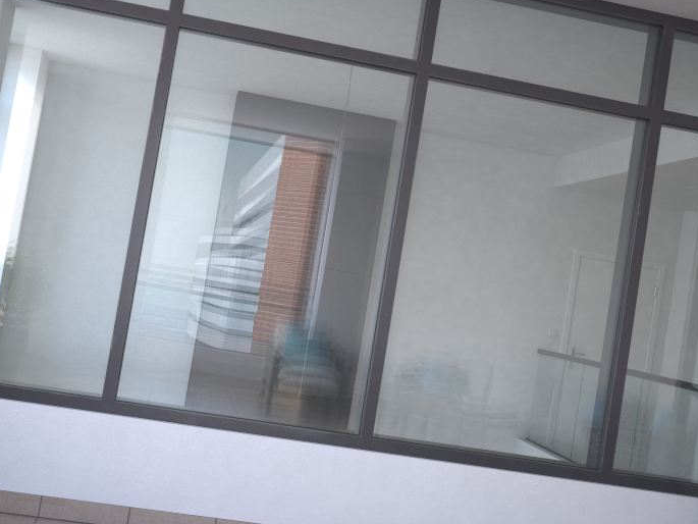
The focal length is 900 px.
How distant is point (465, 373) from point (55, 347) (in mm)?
1969

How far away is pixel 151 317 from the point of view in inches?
166

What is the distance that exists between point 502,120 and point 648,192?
833 millimetres

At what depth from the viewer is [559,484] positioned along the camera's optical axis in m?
4.51

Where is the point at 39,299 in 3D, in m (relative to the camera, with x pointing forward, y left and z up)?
(4.12, 1.43, -0.17)

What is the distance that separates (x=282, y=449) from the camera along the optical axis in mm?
4254

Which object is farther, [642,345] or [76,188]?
[642,345]

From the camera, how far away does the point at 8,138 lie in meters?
4.10

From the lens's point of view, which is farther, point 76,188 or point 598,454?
point 598,454

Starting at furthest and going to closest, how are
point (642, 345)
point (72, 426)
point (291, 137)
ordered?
point (642, 345) > point (291, 137) > point (72, 426)

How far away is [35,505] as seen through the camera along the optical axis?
4.04m

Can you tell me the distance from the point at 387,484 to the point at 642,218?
6.07ft

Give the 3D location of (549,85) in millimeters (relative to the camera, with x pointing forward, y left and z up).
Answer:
(4596, -1009, 891)

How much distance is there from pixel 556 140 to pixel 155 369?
2283mm

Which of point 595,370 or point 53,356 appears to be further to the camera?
point 595,370

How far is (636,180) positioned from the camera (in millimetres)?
4674

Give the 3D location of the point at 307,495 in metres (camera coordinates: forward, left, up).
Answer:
(4.27, 0.20, -1.10)

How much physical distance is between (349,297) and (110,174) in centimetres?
128

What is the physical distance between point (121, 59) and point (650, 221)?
275 centimetres

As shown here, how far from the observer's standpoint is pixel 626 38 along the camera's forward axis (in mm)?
4679

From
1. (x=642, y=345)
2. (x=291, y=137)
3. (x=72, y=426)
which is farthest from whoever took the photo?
(x=642, y=345)

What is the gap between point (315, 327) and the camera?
4.36 m

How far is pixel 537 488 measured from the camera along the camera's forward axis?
4.49 metres
